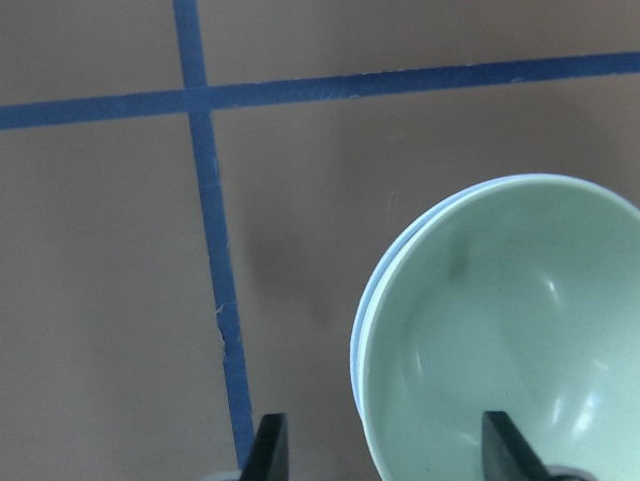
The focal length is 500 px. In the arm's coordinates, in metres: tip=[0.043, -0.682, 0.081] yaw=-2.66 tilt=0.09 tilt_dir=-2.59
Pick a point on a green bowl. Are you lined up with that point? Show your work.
Green bowl: at (531, 304)
Going straight down, the gripper lands at: (358, 362)
Offset right in the picture ≈ 0.081 m
Offset up in the picture ≈ 0.026 m
Picture right, in the arm's axes = (cos(yaw), sin(yaw)) = (cos(-2.66), sin(-2.66)) = (-0.886, -0.463)
Picture up, in the arm's axes = (-sin(yaw), cos(yaw)) = (0.463, -0.886)
Move = offset right · picture right + offset up · picture up = 0.081 · (-0.886, -0.463) + 0.026 · (0.463, -0.886) = (-0.060, -0.061) m
Target = tip + move = (0.043, -0.682) + (-0.060, -0.061) = (-0.017, -0.743) m
Length of the move = √((-0.060)² + (-0.061)²) = 0.086 m
Lined up (within 0.02 m)? 0.086 ≥ 0.02, so no
